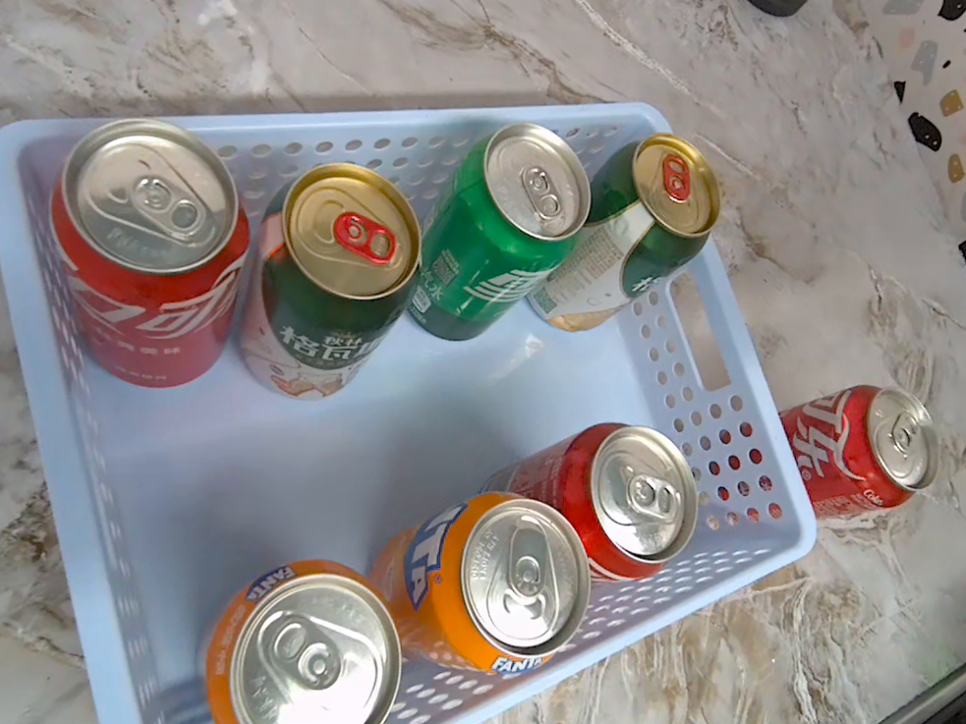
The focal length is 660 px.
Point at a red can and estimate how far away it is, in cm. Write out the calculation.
Position in the image: (860, 436)
Edge pixels: (800, 471), (933, 426)
Span in the image = √((933 − 800)² + (471 − 426)²) = 140 px
Actual span ≈ 7.5 cm
Distance from the camera = focal length × actual span ÷ span in the image = 660 × 7.5 ÷ 140 = 35.4 cm
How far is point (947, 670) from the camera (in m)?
0.492
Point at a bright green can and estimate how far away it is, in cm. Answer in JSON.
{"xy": [513, 215], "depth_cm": 28.5}
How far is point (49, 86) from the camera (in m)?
0.331
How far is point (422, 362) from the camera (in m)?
0.375
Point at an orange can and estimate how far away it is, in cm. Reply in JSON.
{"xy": [480, 580], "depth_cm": 23.8}
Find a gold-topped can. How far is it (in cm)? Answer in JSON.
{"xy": [656, 187], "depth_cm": 32.3}
